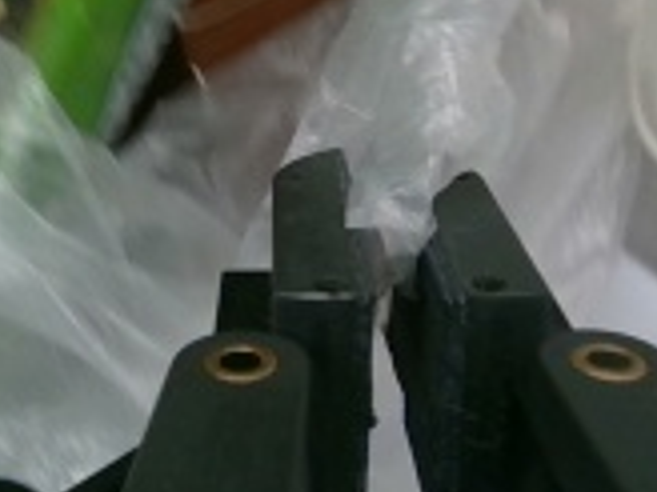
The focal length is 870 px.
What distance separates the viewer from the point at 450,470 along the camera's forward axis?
3.25 inches

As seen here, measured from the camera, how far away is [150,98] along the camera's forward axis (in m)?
0.113

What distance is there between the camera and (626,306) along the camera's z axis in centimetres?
15.2

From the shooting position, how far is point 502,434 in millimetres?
81

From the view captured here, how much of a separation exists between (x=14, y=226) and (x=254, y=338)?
5.8cm

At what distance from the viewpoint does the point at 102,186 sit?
0.391 ft

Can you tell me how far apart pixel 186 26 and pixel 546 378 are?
76 millimetres

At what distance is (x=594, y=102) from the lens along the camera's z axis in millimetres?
139

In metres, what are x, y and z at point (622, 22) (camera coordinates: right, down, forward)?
(0.046, -0.035, 0.134)

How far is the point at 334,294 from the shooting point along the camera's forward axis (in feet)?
0.257

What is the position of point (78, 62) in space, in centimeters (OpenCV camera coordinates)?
(-3.3, -2.4, 11.2)

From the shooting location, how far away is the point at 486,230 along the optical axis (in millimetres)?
88

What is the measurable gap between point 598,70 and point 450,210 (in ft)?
0.198

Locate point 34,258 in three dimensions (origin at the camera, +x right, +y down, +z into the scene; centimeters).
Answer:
(-4.1, 0.2, 12.0)

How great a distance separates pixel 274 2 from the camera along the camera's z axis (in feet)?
0.375
